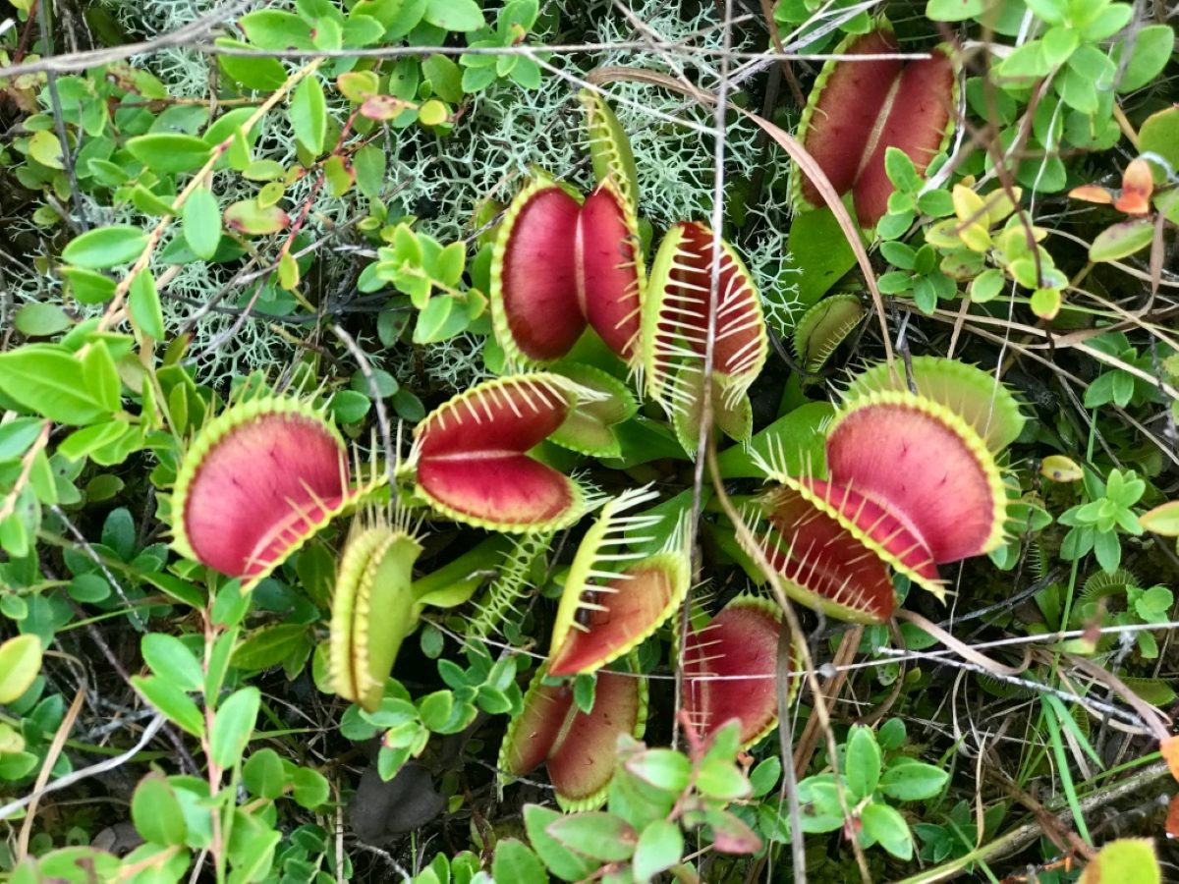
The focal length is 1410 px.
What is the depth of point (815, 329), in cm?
26.5
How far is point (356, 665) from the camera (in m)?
0.212
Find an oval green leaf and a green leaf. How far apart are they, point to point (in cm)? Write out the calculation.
Oval green leaf: pixel (105, 247), depth ≈ 22.3 cm
Green leaf: pixel (595, 836), depth ≈ 20.6 cm
Offset across the image ≈ 11.7 cm
Depth offset = 22.3 − 20.6 = 1.7 cm
Straight-line distance = √(offset across the image² + depth offset²) = √(11.7² + 1.7²) = 11.8 cm
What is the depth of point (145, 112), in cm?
25.5
